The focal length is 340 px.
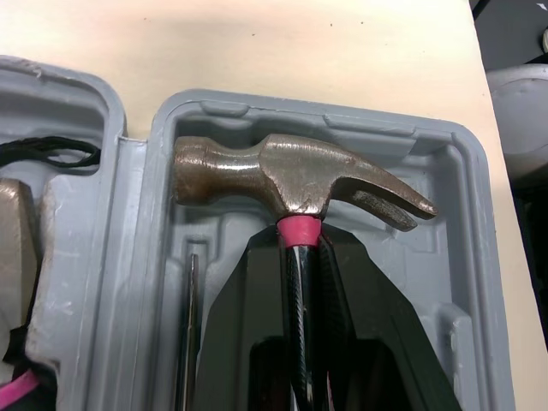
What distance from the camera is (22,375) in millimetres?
88

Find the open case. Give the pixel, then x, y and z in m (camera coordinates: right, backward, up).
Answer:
[463,257], at (0.068, -0.117, -0.018)

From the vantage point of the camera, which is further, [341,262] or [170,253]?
[170,253]

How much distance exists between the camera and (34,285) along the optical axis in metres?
0.097

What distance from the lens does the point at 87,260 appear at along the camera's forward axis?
0.315 feet

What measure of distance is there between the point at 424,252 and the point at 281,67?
93 millimetres

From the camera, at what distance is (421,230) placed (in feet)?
0.408

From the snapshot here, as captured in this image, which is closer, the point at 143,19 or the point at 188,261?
the point at 188,261

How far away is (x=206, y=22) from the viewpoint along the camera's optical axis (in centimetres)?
14.3

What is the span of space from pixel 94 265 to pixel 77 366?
0.026 metres

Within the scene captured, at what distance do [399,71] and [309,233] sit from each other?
0.098 meters

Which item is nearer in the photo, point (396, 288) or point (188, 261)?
point (396, 288)

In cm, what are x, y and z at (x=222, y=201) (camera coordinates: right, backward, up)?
(-1.6, -11.1, 0.2)

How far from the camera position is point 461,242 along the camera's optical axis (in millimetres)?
119

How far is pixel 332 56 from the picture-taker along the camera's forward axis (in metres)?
0.145

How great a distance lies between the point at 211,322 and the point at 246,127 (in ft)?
0.230

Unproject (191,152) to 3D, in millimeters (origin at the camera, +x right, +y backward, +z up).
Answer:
(-23, -94, 15)

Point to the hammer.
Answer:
(295, 175)

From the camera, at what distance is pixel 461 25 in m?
0.155
